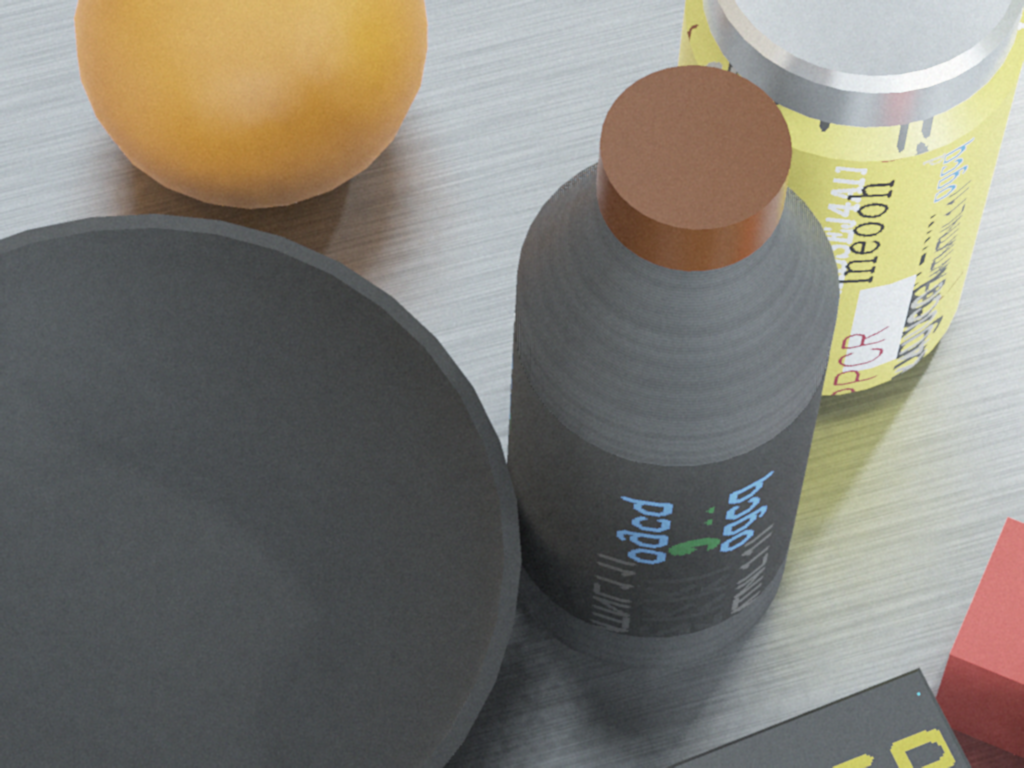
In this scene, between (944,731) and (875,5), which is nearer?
(944,731)

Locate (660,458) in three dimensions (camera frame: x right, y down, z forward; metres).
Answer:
(0.025, 0.012, 0.606)

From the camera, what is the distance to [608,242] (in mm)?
583

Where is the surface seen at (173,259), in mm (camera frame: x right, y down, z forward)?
(-63, -23, 688)

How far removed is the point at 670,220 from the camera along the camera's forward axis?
0.564 meters

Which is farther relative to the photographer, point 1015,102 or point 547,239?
point 1015,102

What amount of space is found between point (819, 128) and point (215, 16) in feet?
0.397

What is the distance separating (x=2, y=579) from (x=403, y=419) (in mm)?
81

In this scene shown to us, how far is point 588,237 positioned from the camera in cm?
58.7

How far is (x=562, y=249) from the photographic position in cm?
59.5

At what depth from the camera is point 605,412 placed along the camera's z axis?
0.598 m

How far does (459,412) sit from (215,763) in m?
0.078

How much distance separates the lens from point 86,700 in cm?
67.3

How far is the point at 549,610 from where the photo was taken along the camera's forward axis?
67.7 centimetres

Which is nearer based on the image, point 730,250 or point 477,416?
point 730,250

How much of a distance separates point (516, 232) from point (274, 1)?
7.8cm

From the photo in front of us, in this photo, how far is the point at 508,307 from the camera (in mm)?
719
